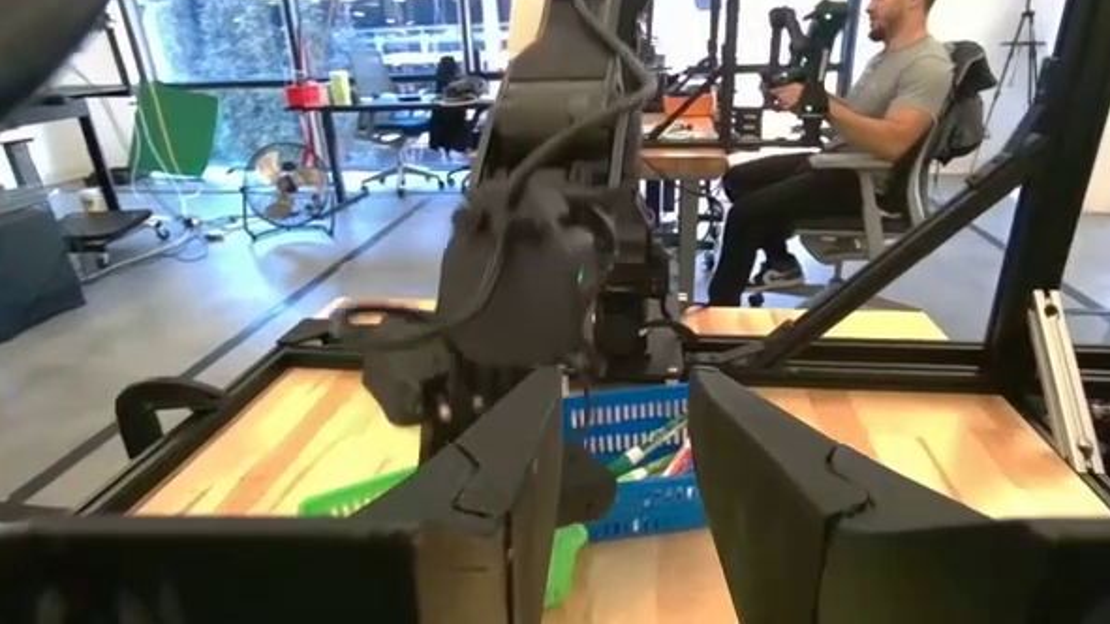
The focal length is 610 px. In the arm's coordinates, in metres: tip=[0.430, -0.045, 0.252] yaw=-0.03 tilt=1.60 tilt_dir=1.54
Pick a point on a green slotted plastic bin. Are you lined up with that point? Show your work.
Green slotted plastic bin: pixel (337, 499)
Spot straight below the gripper: below the picture
Gap right in the picture: about -0.178 m
Gap up in the picture: about 0.230 m
Picture right, in the arm's axes = (cos(yaw), sin(yaw)) = (cos(-0.03), sin(-0.03)) = (1.000, -0.030)
Picture up, in the arm's axes = (-sin(yaw), cos(yaw)) = (0.030, 1.000)
Move = gap right * picture right + gap up * picture up = -0.178 * (1.000, -0.030) + 0.230 * (0.030, 1.000) = (-0.171, 0.235) m
Goal = tip + move = (0.430, -0.045) + (-0.171, 0.235) = (0.259, 0.190) m
Distance to move = sqrt((-0.171)^2 + 0.235^2) = 0.291 m
Lined up (within 0.02 m)? 0.291 >= 0.02, so no
